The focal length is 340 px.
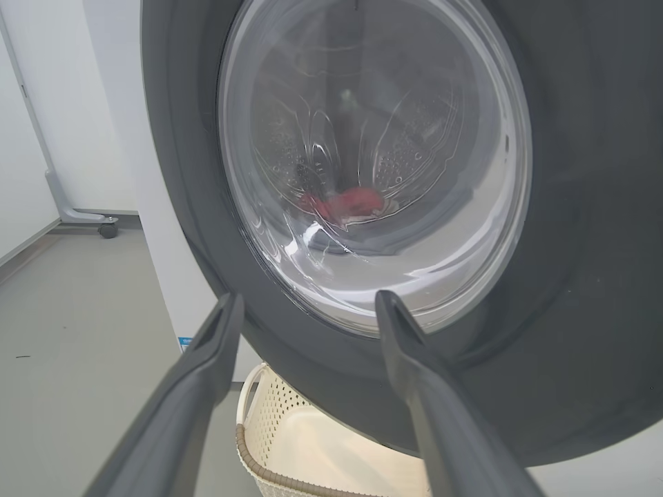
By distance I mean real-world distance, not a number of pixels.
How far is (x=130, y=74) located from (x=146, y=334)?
21.48 inches

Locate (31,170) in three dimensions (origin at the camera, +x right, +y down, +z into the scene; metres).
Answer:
(-0.829, -0.217, 0.841)

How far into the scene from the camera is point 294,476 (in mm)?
470

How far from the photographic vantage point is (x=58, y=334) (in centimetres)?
66.6

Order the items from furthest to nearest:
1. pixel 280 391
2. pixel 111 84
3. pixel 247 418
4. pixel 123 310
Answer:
pixel 123 310
pixel 280 391
pixel 247 418
pixel 111 84

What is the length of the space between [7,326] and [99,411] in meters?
0.379

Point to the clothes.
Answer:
(344,204)

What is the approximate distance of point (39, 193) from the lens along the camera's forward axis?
2.869ft

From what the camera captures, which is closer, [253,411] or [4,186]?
[253,411]

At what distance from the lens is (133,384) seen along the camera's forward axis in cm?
57.7

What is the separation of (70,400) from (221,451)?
11.69 inches

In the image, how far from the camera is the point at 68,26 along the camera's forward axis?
28.25 inches

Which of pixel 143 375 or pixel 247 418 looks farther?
pixel 143 375

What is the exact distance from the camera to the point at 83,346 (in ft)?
2.115

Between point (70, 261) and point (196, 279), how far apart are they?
2.322ft

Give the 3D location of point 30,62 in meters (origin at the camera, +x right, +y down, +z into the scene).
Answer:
(-0.758, -0.472, 0.749)

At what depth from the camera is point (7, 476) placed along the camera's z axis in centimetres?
42.9

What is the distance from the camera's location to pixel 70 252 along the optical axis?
3.078 feet
